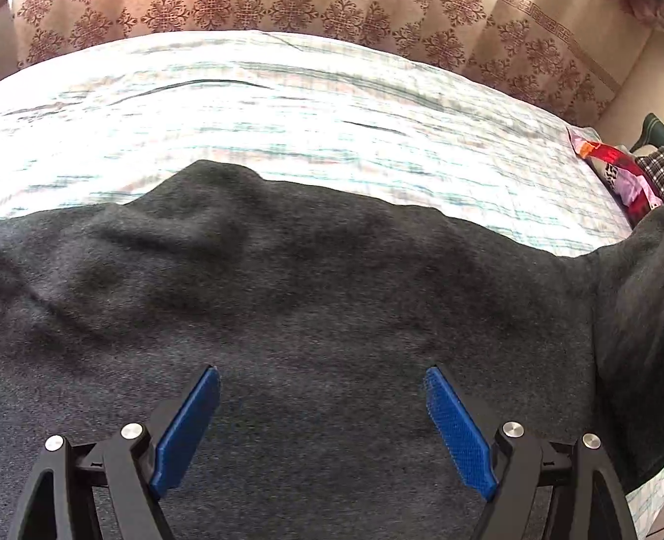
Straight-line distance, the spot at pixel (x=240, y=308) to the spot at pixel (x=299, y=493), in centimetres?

9.6 cm or so.

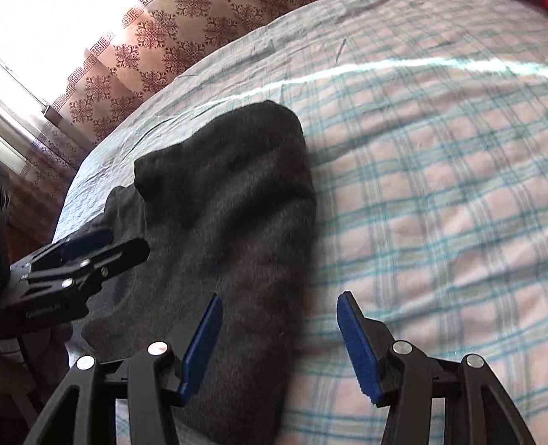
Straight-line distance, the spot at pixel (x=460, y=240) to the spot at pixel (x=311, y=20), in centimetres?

46.4 cm or so.

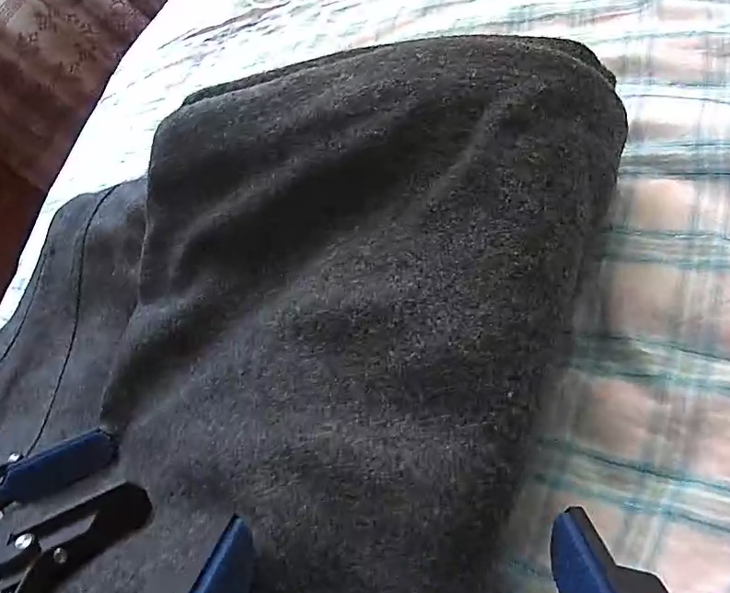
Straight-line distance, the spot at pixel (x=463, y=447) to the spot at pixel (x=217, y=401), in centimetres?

8.4 cm or so.

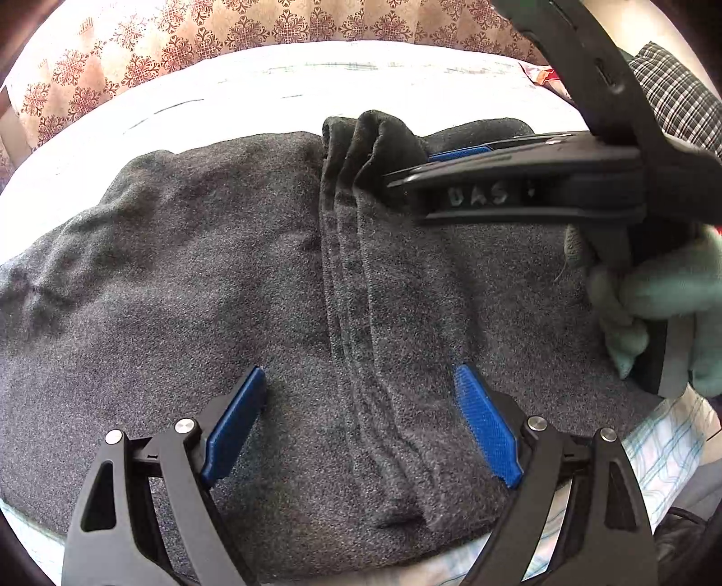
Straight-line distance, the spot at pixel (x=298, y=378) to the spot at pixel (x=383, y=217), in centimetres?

8.6 cm or so.

